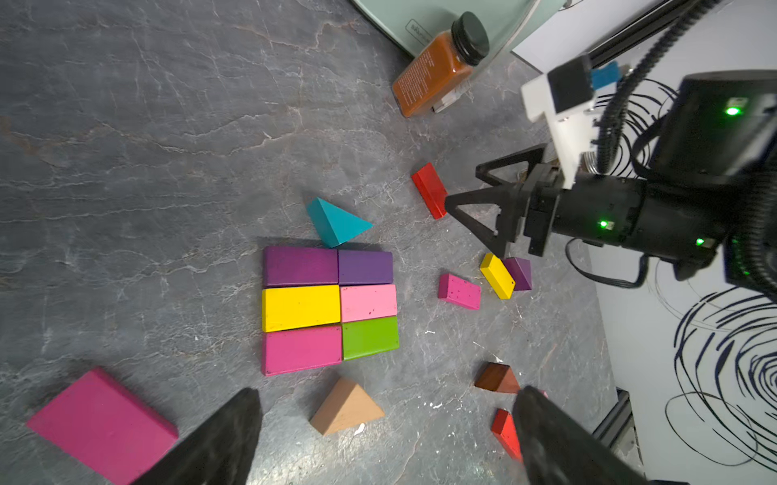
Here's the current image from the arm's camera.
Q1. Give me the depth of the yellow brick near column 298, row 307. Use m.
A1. 0.214 m

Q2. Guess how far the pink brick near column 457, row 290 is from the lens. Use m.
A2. 0.326 m

